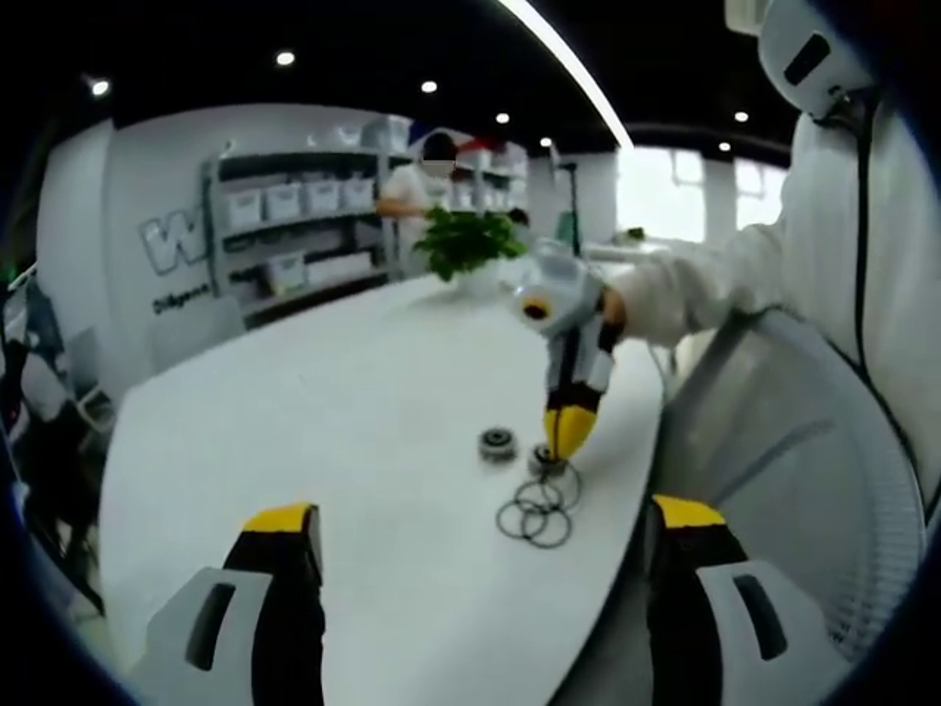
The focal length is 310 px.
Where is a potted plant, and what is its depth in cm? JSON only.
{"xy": [462, 243], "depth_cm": 89.1}
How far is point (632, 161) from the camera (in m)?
4.01
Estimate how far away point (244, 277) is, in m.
1.98
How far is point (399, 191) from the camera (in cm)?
150.0
